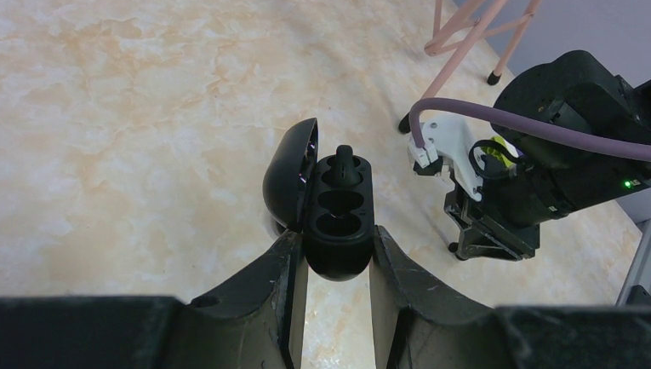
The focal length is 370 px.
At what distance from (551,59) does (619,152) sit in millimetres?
622

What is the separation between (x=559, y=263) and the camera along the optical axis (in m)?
0.52

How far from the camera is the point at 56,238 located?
0.28 m

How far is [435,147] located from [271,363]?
0.28 metres

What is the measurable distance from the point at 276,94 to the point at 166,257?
0.22 meters

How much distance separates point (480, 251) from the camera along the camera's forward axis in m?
0.40

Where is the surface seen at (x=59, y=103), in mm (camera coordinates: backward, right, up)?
(-325, -231, 70)

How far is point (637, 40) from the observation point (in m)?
0.61

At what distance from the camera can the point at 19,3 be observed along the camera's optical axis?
351 millimetres

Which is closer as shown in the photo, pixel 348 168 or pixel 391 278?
pixel 391 278

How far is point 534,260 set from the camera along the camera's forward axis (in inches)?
19.69

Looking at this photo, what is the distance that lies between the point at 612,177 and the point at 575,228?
0.39m

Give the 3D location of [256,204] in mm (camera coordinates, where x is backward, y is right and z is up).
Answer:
(-362, -67, -19)

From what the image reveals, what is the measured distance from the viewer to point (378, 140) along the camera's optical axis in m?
0.47

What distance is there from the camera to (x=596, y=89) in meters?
0.21

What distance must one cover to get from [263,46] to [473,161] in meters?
0.29

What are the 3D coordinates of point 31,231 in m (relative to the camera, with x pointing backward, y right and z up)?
(-0.275, -0.217, -0.035)

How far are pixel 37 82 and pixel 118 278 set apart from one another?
0.19 m

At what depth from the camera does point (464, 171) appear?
1.032 ft

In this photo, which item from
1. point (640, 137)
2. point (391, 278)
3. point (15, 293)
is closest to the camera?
point (391, 278)

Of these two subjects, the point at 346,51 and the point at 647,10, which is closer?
the point at 346,51

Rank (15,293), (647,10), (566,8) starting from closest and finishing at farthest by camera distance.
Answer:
(15,293) → (647,10) → (566,8)

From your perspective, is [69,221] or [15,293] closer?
[15,293]
